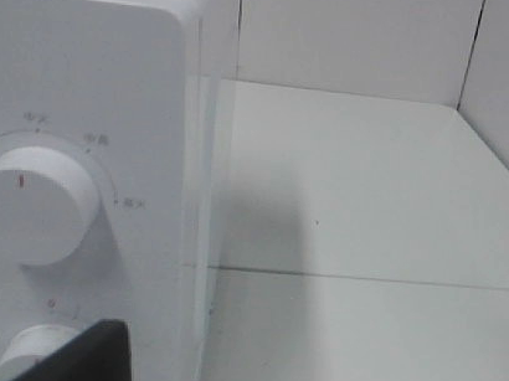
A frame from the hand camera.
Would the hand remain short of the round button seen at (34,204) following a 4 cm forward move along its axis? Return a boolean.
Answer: true
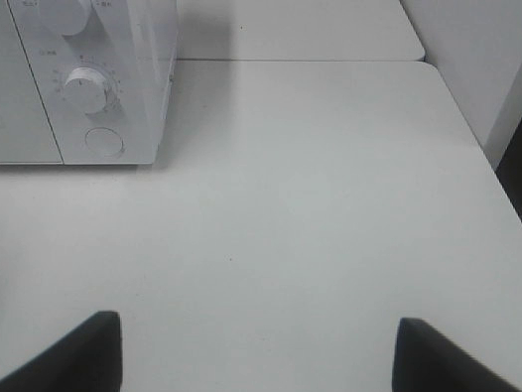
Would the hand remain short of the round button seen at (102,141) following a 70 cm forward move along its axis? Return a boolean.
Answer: false
